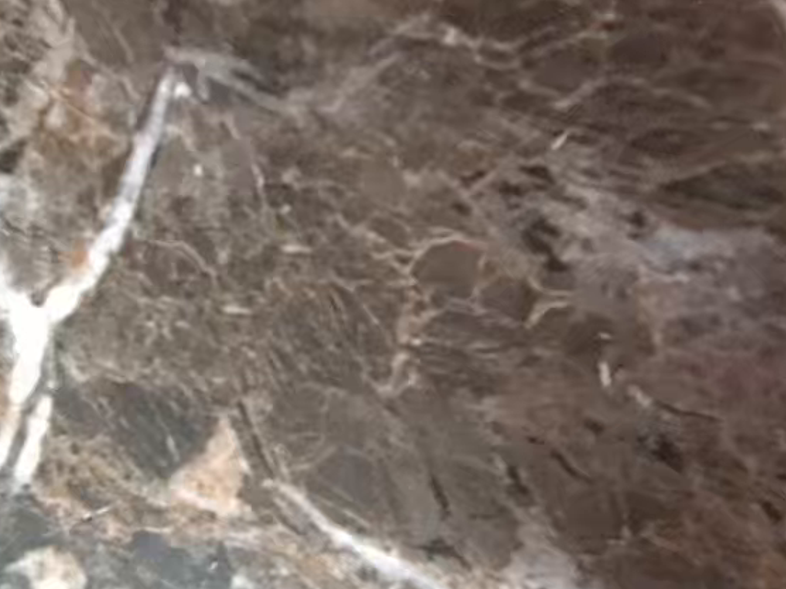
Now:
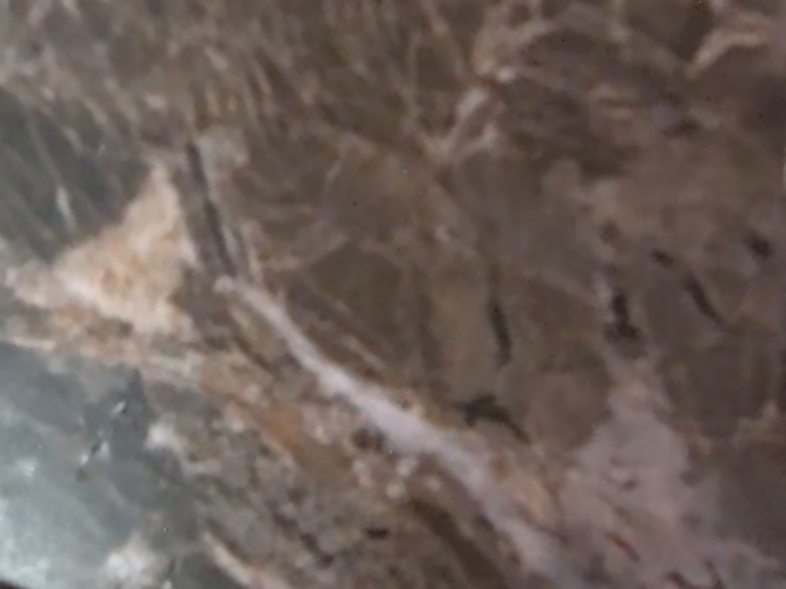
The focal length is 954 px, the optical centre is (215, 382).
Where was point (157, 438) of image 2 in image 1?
[237, 584]
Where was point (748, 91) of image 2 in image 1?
[565, 334]
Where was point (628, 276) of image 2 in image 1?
[514, 454]
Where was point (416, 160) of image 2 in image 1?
[371, 397]
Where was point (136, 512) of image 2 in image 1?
out of view
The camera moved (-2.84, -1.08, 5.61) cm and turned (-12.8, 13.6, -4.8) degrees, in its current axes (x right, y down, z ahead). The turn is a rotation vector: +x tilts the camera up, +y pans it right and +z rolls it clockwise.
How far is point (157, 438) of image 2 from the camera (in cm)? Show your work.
In image 1: (237, 584)
Lens distortion: small, but non-square pixels can throw off triangulation
Depth ~ 9.8 cm
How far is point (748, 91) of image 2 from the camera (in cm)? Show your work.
In image 1: (565, 334)
Lens distortion: small, but non-square pixels can throw off triangulation
Depth ~ 8.5 cm
